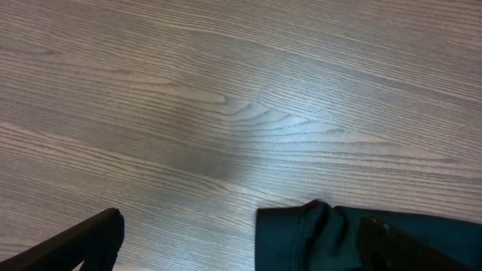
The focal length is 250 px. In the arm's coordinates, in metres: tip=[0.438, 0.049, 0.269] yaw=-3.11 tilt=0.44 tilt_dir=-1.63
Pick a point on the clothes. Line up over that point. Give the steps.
Clothes: pixel (316, 237)
Spot straight below the gripper: (233, 156)
Gap right in the image ≈ 0.126 m
Gap up in the image ≈ -0.120 m
Image right, in the arm's axes = (cos(yaw), sin(yaw)) = (cos(-3.11), sin(-3.11)) = (-1.000, -0.032)
Image up, in the arm's axes = (-sin(yaw), cos(yaw)) = (0.032, -1.000)
Move = gap right × image right + gap up × image up = 0.126 × (-1.000, -0.032) + (-0.120) × (0.032, -1.000) = (-0.130, 0.116) m
Goal = tip + move = (0.438, 0.049) + (-0.130, 0.116) = (0.308, 0.165) m
Distance to move = √((-0.130)² + 0.116²) = 0.174 m
Lined up before moving (within 0.02 m)? 0.174 ≥ 0.02, so no
